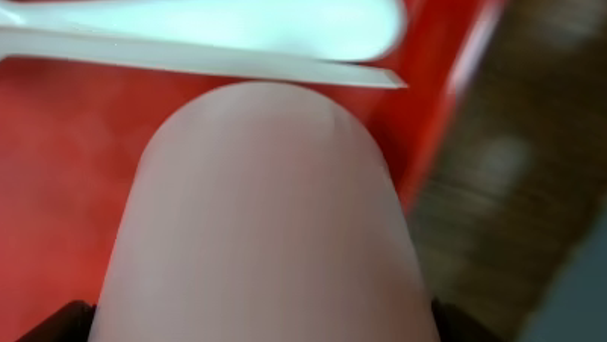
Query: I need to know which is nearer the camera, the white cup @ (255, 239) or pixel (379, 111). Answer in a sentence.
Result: The white cup @ (255, 239) is in front.
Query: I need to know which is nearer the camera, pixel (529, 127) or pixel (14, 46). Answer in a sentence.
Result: Pixel (14, 46) is in front.
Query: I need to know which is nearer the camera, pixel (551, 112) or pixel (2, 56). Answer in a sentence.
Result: Pixel (2, 56) is in front.
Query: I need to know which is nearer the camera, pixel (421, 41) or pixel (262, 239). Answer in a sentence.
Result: Pixel (262, 239) is in front.
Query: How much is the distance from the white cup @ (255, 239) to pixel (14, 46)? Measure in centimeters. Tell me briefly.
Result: About 10.3 centimetres apart.
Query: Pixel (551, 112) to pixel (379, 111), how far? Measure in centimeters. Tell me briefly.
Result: Estimated: 5.8 centimetres.
